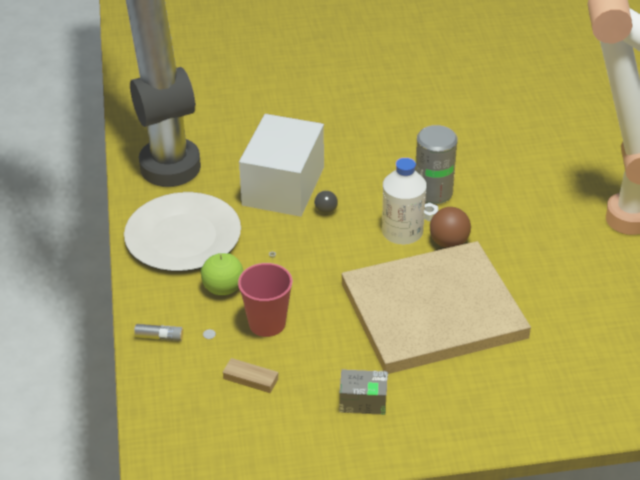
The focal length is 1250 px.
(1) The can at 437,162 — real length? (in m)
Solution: 0.13 m
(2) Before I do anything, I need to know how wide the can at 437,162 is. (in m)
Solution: 0.06 m
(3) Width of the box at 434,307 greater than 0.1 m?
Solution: yes
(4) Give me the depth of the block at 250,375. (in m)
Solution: 1.79 m
